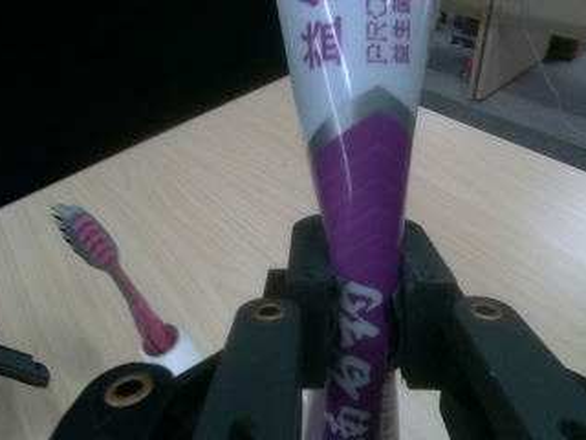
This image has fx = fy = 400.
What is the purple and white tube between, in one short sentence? The tube is between the black gripper's jaws.
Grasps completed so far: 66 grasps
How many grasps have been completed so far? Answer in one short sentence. 66 grasps have been completed so far.
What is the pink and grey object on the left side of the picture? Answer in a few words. A toothbrush
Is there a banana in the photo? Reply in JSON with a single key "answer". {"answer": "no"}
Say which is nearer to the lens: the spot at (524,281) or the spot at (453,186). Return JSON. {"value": "spot at (524,281)"}
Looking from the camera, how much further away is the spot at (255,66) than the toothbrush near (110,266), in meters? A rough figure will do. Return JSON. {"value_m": 0.49}
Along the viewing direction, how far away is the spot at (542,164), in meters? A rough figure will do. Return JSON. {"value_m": 0.41}
